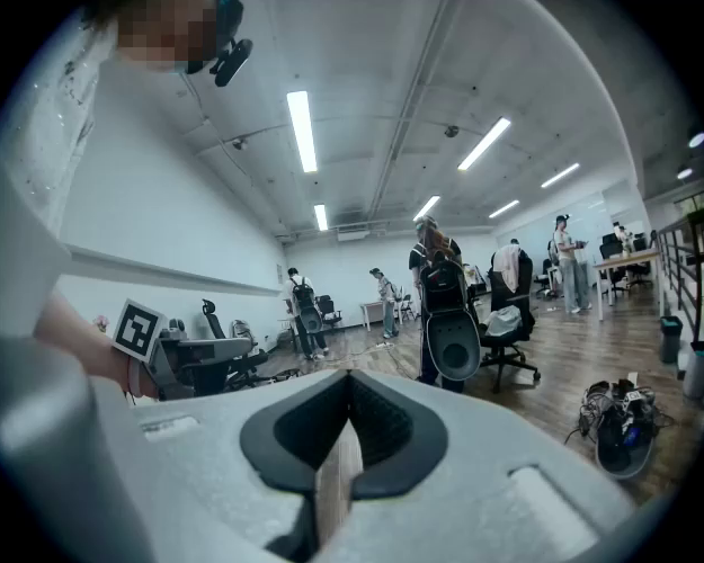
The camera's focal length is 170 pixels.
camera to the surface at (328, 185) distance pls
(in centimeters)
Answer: Approximately 347.1 cm.
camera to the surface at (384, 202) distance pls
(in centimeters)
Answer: Approximately 473.0 cm.
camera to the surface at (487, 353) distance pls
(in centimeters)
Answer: Approximately 153.2 cm.
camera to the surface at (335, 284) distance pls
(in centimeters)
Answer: Approximately 543.1 cm.
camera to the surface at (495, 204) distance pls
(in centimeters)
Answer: Approximately 489.5 cm.
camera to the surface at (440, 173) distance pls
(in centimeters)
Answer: Approximately 365.7 cm.
